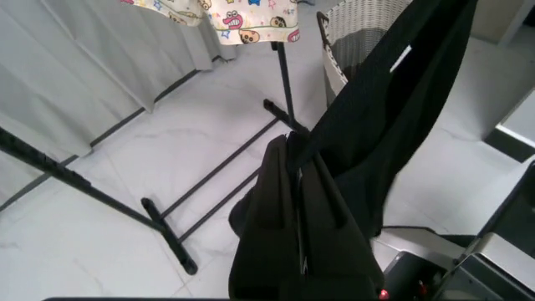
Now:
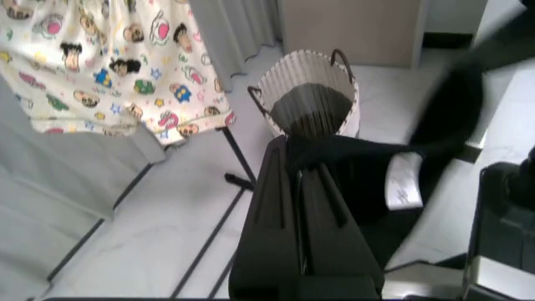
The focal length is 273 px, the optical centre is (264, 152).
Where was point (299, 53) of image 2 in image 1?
out of view
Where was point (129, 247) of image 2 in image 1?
[162, 140]
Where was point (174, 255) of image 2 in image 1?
[199, 158]
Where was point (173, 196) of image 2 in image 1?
[210, 107]
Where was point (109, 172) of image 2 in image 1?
[158, 66]
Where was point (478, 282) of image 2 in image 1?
[481, 253]
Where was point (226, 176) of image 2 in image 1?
[266, 101]
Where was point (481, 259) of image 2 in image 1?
[494, 235]
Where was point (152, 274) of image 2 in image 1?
[177, 168]
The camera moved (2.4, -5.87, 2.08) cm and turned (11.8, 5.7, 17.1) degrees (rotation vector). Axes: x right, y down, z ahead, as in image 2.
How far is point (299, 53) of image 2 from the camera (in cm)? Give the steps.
Same point in image 1: out of view, so can't triangulate
Depth ≈ 109.2 cm
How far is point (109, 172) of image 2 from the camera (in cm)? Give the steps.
Same point in image 1: (158, 66)
Lens distortion: small
Without the rotation = (158, 66) rotated by (-11.8, -5.7, -17.1) degrees = (117, 160)
Disparity in y = 160 - 172 = -12 px
Pixels from centre = 160 - 152 = 8 px
Depth = (focal length * move down - pixels from centre * move ahead) / disparity = (273 * (-5.87) - 8 * 2.08) / (-12) = (-1602.51 - 16.64) / (-12) = -1619.15 / (-12) = 134.9 cm
